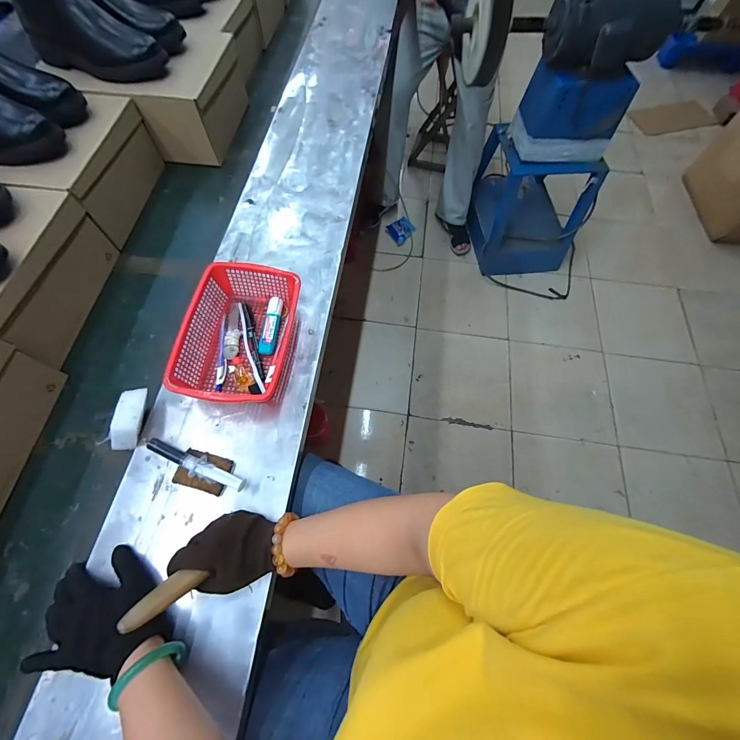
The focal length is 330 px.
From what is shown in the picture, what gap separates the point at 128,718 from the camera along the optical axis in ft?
1.016

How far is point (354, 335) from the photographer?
1457mm

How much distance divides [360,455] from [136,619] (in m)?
0.941

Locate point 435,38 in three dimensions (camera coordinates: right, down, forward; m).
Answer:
(0.254, -1.279, 1.290)

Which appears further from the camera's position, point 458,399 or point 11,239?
point 458,399

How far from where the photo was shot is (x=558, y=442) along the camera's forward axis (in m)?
1.281

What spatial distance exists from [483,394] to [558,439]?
31.9 centimetres

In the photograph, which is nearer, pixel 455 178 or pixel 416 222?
pixel 455 178

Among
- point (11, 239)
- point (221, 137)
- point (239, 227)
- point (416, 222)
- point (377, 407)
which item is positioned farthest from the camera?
point (416, 222)

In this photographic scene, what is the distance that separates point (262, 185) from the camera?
2.283 ft

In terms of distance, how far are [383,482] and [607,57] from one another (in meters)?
1.478

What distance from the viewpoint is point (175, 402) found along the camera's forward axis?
0.516m

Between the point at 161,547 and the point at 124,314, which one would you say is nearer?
the point at 161,547

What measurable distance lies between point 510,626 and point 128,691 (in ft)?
1.255

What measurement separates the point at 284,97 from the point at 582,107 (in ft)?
3.164

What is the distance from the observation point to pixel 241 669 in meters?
0.385

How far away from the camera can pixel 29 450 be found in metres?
0.499

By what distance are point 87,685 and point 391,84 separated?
1788 mm

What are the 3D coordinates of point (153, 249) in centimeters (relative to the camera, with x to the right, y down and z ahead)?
(-42.9, -23.9, 66.5)

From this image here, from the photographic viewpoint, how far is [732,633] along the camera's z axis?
109mm

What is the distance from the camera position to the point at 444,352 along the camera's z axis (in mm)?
1442

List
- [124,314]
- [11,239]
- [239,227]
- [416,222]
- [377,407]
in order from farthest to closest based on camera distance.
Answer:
[416,222] > [377,407] > [239,227] > [124,314] > [11,239]

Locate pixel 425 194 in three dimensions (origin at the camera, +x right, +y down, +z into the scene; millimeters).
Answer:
(297, -946, 1801)
